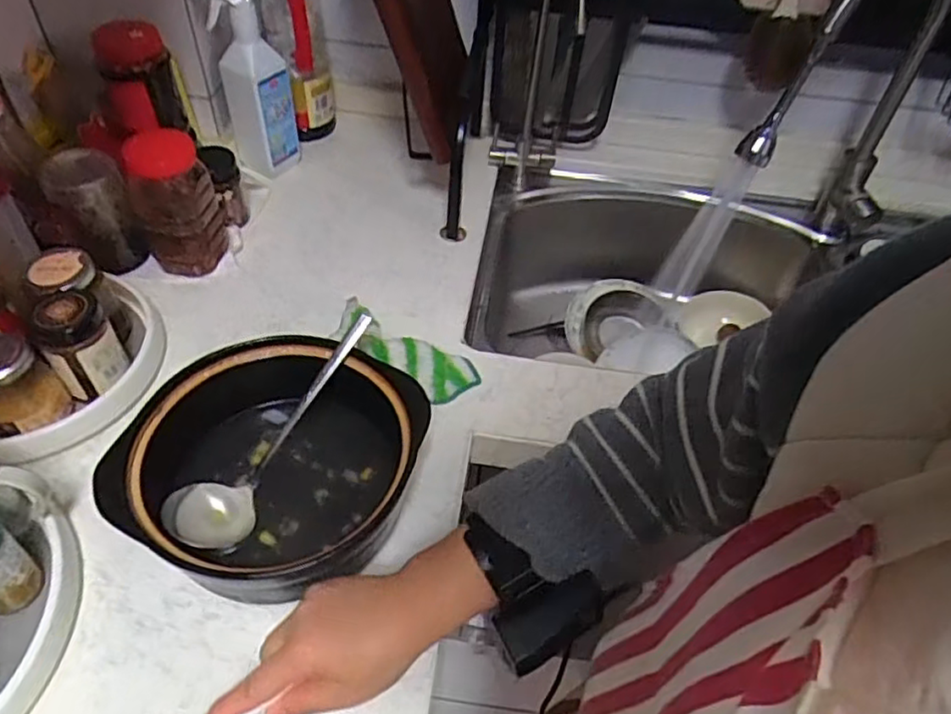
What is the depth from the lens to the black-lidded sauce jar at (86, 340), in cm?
63.0
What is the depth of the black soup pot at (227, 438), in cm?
56.3
